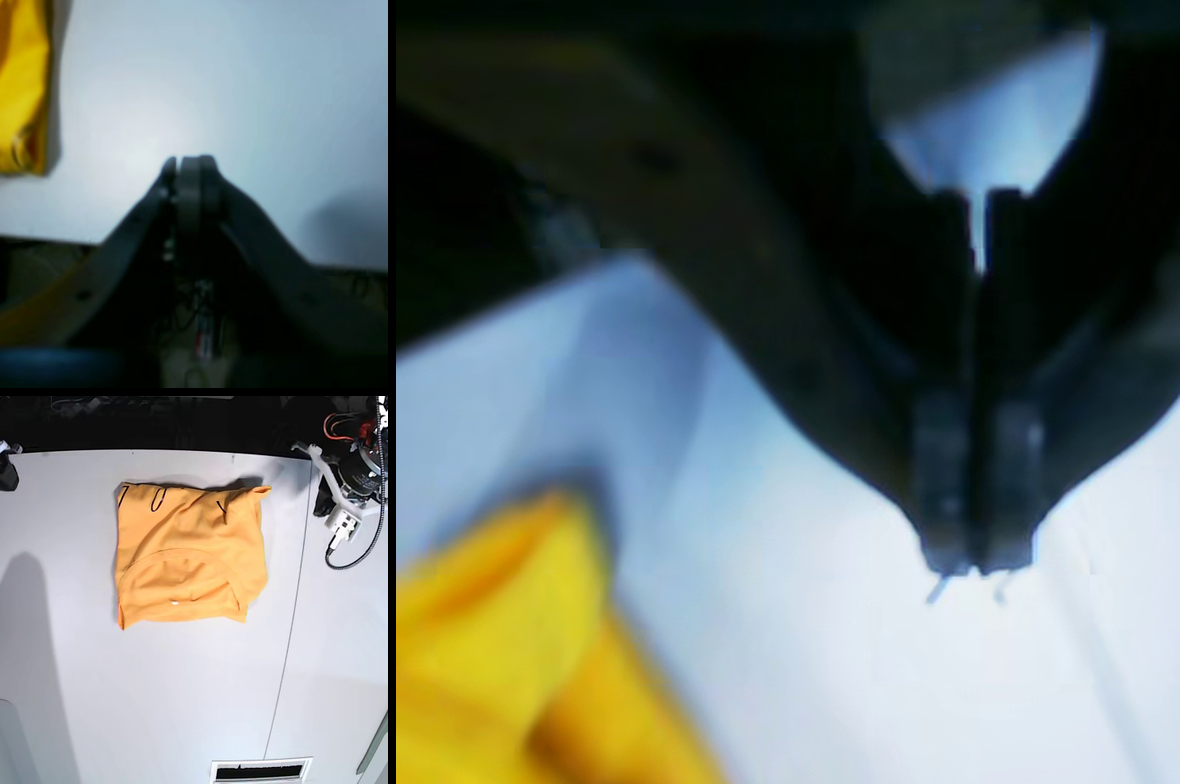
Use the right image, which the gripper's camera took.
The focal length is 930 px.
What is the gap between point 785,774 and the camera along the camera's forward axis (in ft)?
0.71

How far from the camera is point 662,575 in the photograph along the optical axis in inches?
8.81

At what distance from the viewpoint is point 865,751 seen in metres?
0.21

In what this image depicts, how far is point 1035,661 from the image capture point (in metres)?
0.21
